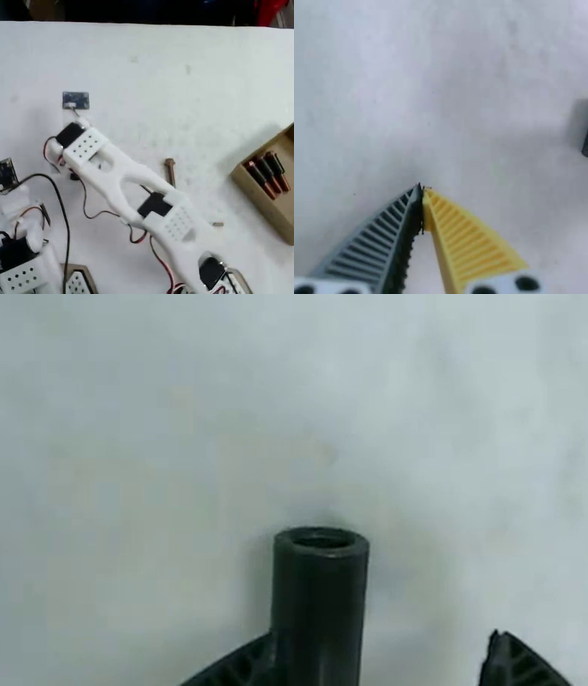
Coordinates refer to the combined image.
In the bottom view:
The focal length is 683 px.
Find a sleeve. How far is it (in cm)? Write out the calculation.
Location: (324, 624)
Edges: (270, 623), (363, 627)
Size in pixels = sqrt((363 - 270)^2 + (627 - 623)^2) = 93 px
Real size ≈ 1.8 cm
Depth = focal length * real size / size in pixels = 683 * 1.8 / 93 = 13.2 cm
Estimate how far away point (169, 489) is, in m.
0.15
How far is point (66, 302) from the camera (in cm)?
14.0
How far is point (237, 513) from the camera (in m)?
0.15
